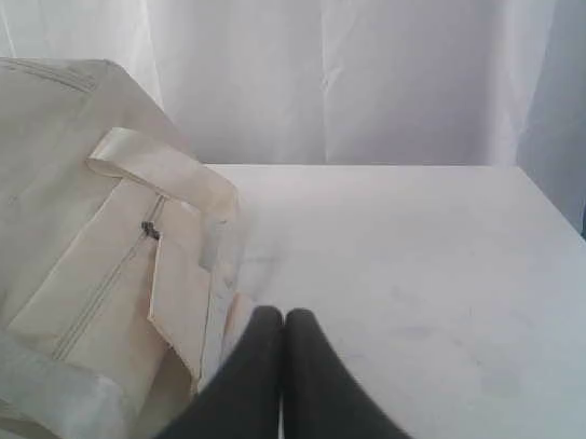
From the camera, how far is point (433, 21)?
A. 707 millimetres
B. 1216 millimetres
A
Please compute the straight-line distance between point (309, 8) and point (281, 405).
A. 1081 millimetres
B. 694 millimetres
B
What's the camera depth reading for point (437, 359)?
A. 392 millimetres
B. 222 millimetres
A
